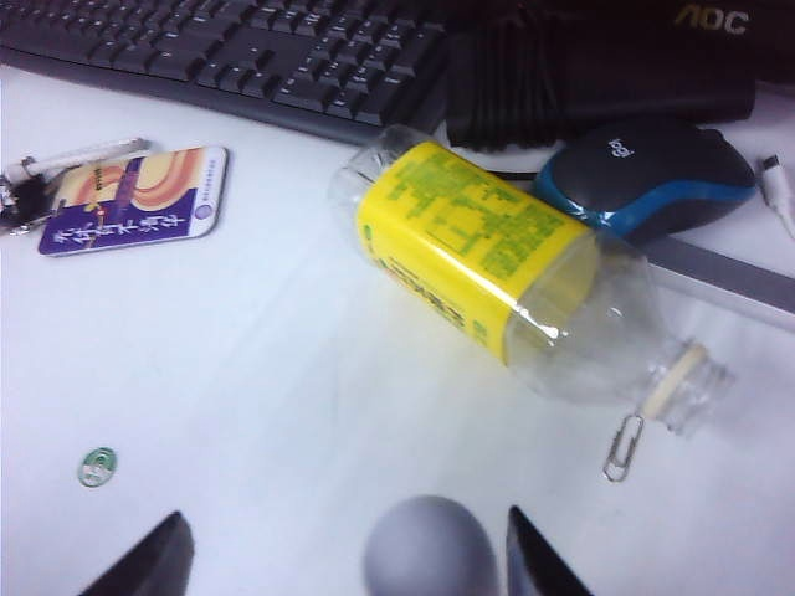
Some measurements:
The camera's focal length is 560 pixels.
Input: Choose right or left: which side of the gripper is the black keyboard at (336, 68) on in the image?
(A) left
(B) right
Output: A
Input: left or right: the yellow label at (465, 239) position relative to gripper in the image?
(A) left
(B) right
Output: B
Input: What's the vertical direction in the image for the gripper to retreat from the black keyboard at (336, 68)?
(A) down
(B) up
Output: A
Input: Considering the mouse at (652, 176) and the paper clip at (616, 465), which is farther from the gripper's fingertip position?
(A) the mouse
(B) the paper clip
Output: A
